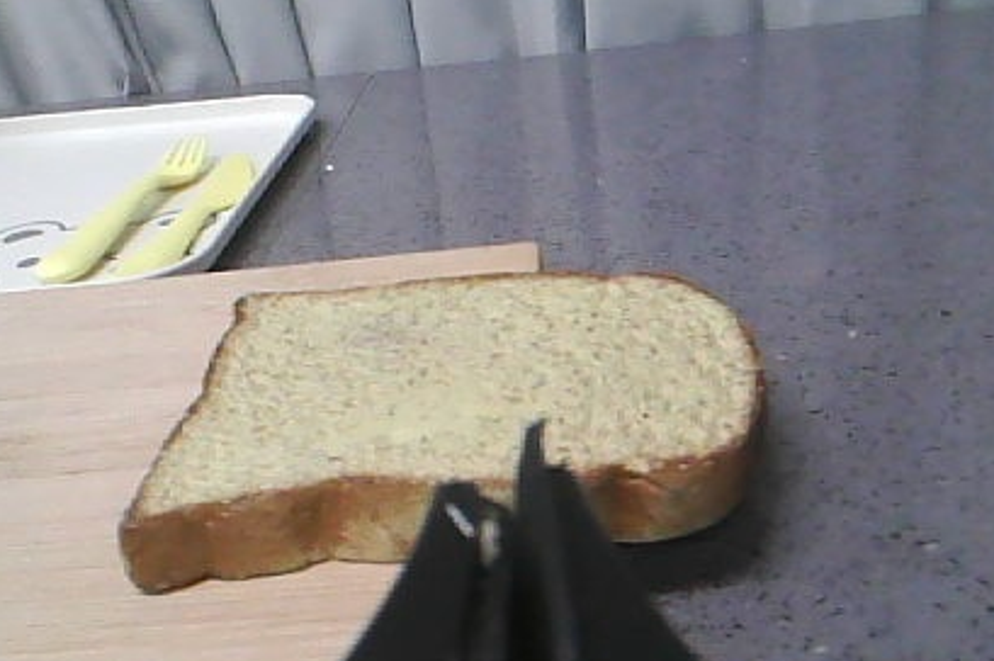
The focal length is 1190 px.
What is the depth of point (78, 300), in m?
0.41
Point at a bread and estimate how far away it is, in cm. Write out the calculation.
Pixel: (343, 402)
Edge pixels: (164, 447), (761, 385)
Apparent size = sqrt((761 - 164)**2 + (447 - 385)**2) = 600 px
Physical size ~ 13.9 cm
Distance from the camera = focal length * physical size / apparent size = 1190 * 13.9 / 600 = 27.6 cm
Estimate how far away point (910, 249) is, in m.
0.42
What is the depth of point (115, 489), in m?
0.30
